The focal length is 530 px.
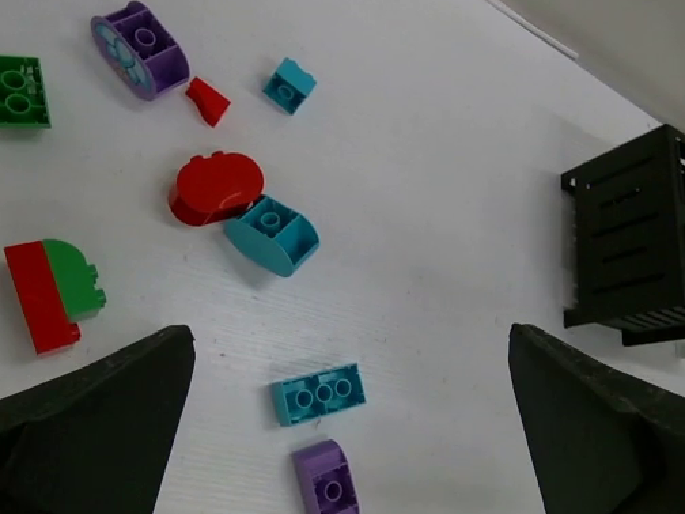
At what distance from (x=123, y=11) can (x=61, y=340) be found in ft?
0.748

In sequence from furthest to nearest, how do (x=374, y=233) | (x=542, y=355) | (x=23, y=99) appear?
(x=374, y=233)
(x=23, y=99)
(x=542, y=355)

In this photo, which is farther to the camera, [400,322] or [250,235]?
[400,322]

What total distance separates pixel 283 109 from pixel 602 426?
409mm

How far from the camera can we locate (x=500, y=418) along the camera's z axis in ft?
1.566

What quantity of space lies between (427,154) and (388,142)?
46 mm

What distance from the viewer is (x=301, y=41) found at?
1.590 ft

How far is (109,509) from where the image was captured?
0.342 feet

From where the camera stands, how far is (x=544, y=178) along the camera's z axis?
1.969ft

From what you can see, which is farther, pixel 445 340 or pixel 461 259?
pixel 461 259

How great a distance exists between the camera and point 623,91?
780 mm

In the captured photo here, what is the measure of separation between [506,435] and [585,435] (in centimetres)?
41.6

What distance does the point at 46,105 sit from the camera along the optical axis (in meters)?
0.344

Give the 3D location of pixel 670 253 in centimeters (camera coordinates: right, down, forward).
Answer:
(29.8, -0.3, 46.5)

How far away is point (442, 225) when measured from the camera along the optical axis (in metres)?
0.506

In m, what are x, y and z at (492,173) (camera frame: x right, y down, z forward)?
(0.159, -0.088, 0.560)

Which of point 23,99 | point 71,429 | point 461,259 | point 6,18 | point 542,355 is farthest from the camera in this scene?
point 461,259

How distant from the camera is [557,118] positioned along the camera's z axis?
0.645 meters

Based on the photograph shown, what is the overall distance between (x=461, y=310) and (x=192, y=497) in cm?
27.6

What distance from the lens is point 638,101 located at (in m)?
0.791

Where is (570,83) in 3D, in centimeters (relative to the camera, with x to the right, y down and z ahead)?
(29.5, -22.4, 68.0)

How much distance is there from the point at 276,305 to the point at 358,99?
21.4 centimetres

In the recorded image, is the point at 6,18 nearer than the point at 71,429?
No
